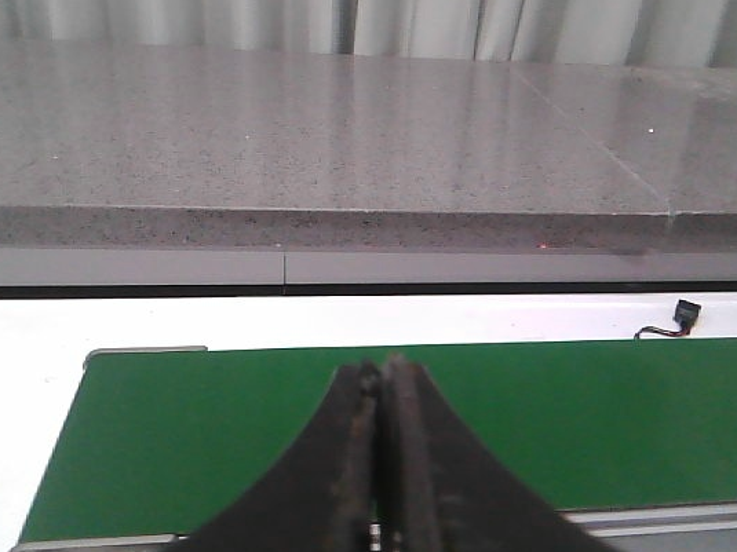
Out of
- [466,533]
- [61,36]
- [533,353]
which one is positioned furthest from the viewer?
[61,36]

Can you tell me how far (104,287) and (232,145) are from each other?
0.685 ft

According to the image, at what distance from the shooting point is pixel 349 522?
7.1 cm

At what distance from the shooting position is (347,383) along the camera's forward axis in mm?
110

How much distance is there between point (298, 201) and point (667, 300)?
0.387 m

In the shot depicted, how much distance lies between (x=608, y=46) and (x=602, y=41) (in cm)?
1.3

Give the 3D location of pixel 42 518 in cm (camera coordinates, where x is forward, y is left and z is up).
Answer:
(34.7, 16.3, -12.1)

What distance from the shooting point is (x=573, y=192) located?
0.681 metres

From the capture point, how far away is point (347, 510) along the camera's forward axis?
72 mm

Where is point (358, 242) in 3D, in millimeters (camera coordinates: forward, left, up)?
(635, 9, 31)

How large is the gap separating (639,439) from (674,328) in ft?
0.874

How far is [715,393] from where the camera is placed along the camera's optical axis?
45.8cm

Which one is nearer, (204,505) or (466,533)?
(466,533)

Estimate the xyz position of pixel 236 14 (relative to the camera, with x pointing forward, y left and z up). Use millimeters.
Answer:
(1134, 223, 441)

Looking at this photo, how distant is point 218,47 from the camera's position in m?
1.164

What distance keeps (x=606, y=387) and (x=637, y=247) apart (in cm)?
25.3

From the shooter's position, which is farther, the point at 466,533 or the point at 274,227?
the point at 274,227

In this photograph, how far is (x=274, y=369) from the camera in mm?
459

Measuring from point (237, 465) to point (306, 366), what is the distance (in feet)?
0.312

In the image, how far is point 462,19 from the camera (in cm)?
116.7

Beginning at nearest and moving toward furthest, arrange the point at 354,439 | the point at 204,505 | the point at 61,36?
the point at 354,439, the point at 204,505, the point at 61,36

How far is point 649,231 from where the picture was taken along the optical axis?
0.656m

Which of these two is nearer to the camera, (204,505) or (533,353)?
(204,505)
